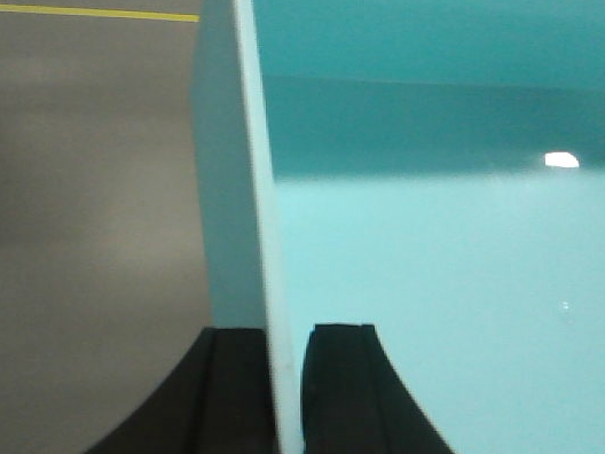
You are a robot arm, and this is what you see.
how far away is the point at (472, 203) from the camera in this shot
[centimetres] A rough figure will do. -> Close to 25 cm.
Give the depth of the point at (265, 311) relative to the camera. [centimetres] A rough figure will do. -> Estimated at 10 cm.
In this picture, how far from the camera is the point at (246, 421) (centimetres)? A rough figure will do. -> Around 8 cm.
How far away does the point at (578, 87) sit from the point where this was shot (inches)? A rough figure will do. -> Estimated at 11 in.
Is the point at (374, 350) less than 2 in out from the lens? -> No.
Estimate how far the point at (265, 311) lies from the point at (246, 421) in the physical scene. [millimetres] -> Just about 24 mm.
